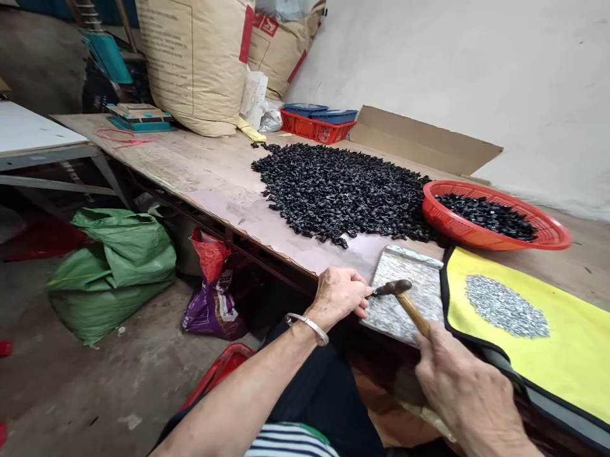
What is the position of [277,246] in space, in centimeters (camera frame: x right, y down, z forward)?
(-5.6, 4.6, 38.3)

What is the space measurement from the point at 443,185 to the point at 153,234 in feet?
2.934

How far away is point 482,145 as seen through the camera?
859 mm

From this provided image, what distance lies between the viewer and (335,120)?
0.844 meters

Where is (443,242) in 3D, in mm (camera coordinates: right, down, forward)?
(324, 44, 505)

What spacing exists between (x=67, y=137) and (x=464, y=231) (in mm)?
1089

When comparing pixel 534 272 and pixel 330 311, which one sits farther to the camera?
pixel 534 272

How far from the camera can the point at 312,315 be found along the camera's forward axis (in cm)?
23.9

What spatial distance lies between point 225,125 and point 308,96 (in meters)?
0.535

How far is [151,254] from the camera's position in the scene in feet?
2.154

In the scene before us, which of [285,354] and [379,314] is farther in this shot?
[379,314]

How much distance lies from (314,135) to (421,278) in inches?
35.81

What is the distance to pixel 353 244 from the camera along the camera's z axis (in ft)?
1.439

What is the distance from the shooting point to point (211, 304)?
28.87 inches

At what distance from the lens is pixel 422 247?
0.483 m

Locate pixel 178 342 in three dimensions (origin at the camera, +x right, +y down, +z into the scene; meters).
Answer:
(-0.523, 0.621, 0.787)

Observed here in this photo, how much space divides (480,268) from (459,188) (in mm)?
317

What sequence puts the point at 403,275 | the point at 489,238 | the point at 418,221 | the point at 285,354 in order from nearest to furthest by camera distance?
1. the point at 285,354
2. the point at 403,275
3. the point at 489,238
4. the point at 418,221

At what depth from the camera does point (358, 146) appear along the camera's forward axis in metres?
0.994

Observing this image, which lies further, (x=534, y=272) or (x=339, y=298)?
(x=534, y=272)

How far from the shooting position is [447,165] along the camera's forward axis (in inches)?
38.11

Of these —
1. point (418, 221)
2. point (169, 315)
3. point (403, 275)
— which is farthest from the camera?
point (169, 315)

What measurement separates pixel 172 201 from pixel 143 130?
39.3 centimetres
